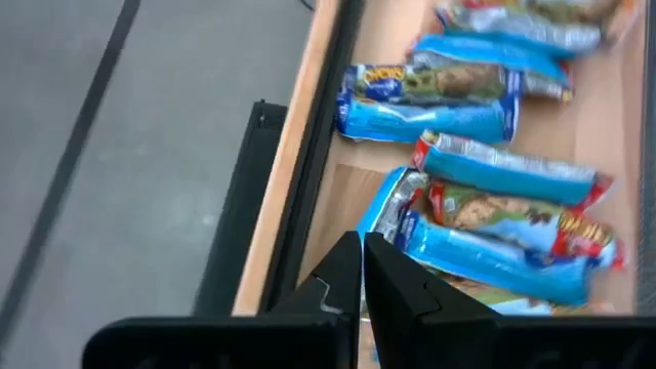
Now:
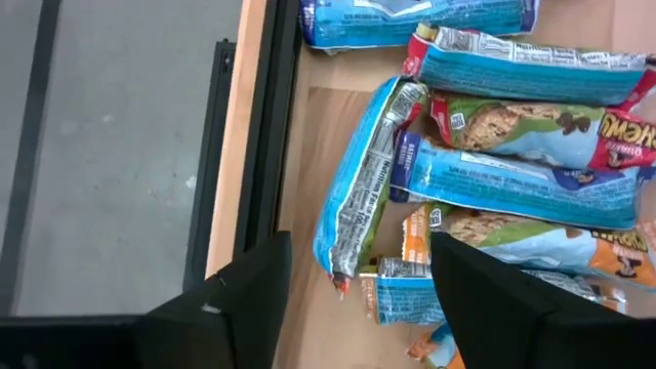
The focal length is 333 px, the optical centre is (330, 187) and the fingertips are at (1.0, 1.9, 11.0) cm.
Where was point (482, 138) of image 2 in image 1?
[467, 220]
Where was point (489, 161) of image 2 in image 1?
[470, 239]
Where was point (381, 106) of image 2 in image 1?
[391, 187]
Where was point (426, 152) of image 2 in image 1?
[423, 226]
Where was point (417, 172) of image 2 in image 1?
[415, 241]
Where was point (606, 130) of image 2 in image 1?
[563, 225]
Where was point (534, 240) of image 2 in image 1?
[502, 305]
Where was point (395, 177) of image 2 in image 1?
[397, 243]
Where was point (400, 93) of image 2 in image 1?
[406, 180]
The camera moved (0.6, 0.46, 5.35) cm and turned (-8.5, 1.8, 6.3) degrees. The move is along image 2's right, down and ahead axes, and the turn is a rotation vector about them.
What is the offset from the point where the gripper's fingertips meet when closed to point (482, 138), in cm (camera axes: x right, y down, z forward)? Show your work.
Match in image 1: (467, 220)
Lens distortion: small
Without the rotation = (467, 220) rotated by (8.5, -1.8, -6.3) degrees = (455, 156)
Parallax in x = 455 − 482 = -27 px
Pixels from centre = 455 − 330 = 125 px
Depth = (focal length × move right − pixels from centre × move ahead) / parallax = (333 × 0.6 − 125 × 5.35) / (-27) = (199.8 − 668.75) / (-27) = -468.95 / (-27) = 17.4 cm
Right of the camera = (x − centre x) × depth / focal length = (482 − 330) × 17.4 / 333 = 7.9 cm
Down from the camera = (y − centre y) × depth / focal length = (138 − 187) × 17.4 / 333 = -2.6 cm
From the fingertips = (right, down, depth) − fingertips = (7.9, -2.6, 17.4) − (1.0, 1.9, 11.0) = (6.9, -4.5, 6.4) cm
Would closing now pinch that exact spot? no
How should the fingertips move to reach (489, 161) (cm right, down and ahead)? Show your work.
Match in image 1: (470, 239)
Lens distortion: small
Without the rotation = (470, 239) rotated by (8.5, -1.8, -6.3) degrees = (459, 174)
Parallax in x = 459 − 489 = -30 px
Pixels from centre = 459 − 330 = 129 px
Depth = (focal length × move right − pixels from centre × move ahead) / parallax = (333 × 0.6 − 129 × 5.35) / (-30) = (199.8 − 690.15) / (-30) = -490.35 / (-30) = 16.3 cm
Right of the camera = (x − centre x) × depth / focal length = (489 − 330) × 16.3 / 333 = 7.8 cm
Down from the camera = (y − centre y) × depth / focal length = (161 − 187) × 16.3 / 333 = -1.3 cm
From the fingertips = (right, down, depth) − fingertips = (7.8, -1.3, 16.3) − (1.0, 1.9, 11.0) = (6.8, -3.2, 5.3) cm
Would closing now pinch that exact spot? no
